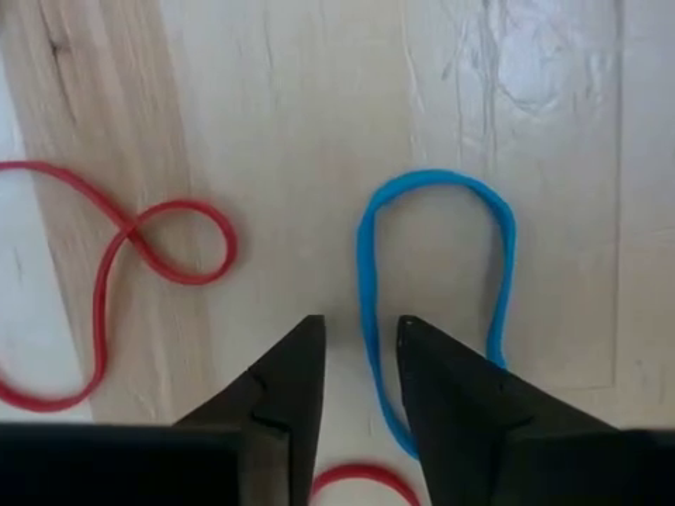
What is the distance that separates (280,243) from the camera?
0.346 ft

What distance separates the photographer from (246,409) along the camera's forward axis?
2.37 inches

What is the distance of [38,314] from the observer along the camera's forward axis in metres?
0.112

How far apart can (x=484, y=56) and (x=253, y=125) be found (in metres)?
0.050

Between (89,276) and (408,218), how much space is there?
0.079m

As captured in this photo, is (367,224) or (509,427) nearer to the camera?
(509,427)

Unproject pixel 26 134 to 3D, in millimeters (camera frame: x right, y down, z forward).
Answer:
(-73, -28, 102)

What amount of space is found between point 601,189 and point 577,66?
2.6 centimetres

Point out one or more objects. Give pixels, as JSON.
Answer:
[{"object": "pale blue band", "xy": [367, 267]}, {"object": "red band", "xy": [151, 245]}]

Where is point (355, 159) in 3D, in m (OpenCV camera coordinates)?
(0.004, -0.020, 0.100)

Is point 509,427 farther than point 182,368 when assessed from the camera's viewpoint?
No

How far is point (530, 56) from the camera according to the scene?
9.4 centimetres

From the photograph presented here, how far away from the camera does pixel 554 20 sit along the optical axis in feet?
0.303

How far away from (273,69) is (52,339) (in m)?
0.088

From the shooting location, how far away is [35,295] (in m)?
0.111

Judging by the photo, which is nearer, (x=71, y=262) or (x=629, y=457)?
(x=629, y=457)

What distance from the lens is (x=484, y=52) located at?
0.310 ft

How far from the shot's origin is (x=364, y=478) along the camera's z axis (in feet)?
0.389
